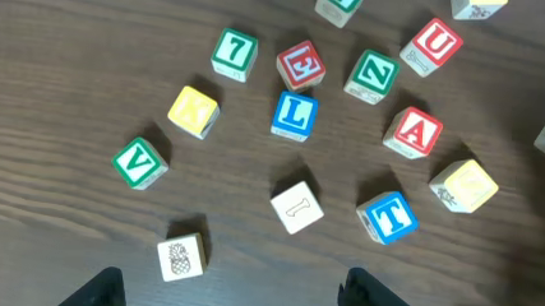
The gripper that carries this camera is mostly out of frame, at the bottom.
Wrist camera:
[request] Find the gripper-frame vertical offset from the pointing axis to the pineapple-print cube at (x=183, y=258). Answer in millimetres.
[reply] 142 down
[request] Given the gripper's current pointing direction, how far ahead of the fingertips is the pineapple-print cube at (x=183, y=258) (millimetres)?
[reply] 173
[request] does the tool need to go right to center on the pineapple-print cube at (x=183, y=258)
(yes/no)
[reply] no
